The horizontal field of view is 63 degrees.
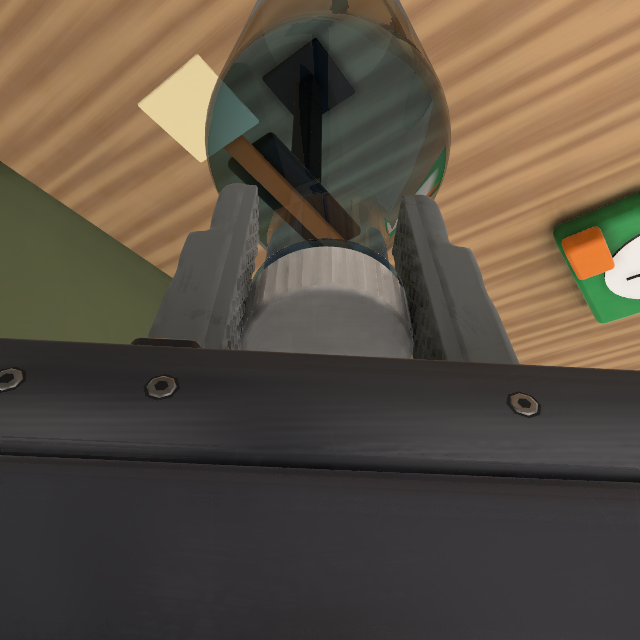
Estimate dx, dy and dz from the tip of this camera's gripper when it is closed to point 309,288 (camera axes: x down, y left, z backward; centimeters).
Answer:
(2.4, 0.5, 4.8)

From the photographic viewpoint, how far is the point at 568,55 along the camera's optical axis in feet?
2.20

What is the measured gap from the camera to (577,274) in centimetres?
89.2

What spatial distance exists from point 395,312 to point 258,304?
3.1 centimetres

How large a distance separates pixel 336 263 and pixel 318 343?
0.063 ft

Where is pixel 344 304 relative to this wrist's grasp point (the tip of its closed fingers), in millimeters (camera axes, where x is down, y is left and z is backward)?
(28, -3, 45)

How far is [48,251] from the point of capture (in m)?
0.89

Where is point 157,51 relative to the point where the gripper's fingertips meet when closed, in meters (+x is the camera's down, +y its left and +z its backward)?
(-0.312, 0.210, -0.511)

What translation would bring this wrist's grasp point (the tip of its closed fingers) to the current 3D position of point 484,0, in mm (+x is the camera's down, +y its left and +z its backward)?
(-345, -191, -458)

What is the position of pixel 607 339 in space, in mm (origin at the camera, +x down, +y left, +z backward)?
(45, -658, -1202)

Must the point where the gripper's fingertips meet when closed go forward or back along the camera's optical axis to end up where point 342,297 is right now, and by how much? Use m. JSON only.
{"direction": "back", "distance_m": 0.046}

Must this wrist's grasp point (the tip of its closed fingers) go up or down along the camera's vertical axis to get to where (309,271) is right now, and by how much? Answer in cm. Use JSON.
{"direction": "down", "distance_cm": 2.0}

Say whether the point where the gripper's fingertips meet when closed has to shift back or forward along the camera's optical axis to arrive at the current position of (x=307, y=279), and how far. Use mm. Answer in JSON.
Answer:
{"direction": "back", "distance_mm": 45}

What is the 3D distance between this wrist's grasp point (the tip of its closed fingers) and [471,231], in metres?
0.82

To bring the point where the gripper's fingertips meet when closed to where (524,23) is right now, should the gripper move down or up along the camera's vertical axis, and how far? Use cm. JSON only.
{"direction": "up", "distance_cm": 33.0}

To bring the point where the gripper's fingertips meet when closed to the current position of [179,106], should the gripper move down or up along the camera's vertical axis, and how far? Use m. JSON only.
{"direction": "up", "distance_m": 0.153}

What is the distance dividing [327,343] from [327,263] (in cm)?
1.9

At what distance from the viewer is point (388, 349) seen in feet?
0.41

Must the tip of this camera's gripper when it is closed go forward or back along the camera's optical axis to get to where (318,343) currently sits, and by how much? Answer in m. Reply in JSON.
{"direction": "back", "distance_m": 0.037}

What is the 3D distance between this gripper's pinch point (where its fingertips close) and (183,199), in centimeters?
76.7
